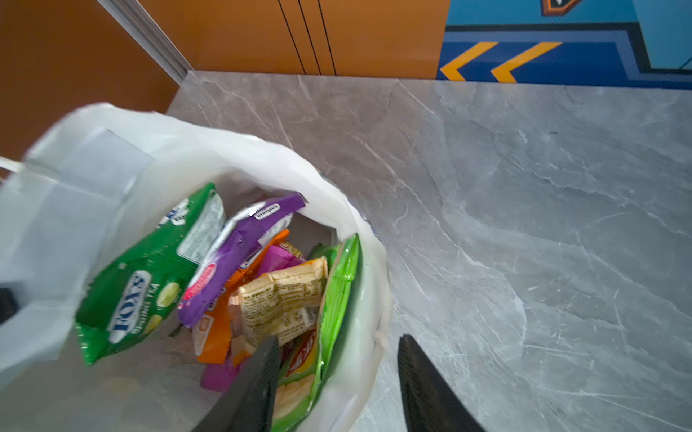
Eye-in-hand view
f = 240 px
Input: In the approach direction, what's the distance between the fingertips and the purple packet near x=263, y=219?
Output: About 5.3 in, forward only.
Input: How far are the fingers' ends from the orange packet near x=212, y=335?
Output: It measures 6.4 in.
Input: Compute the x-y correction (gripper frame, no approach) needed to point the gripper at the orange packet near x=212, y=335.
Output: It's 4.1 in left and 3.8 in down.
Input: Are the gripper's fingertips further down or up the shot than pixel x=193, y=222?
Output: In the shot, the gripper's fingertips appear further down.
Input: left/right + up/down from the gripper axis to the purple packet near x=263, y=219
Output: Move 2.6 in left and 0.8 in down.
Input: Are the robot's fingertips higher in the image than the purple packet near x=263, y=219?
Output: No.
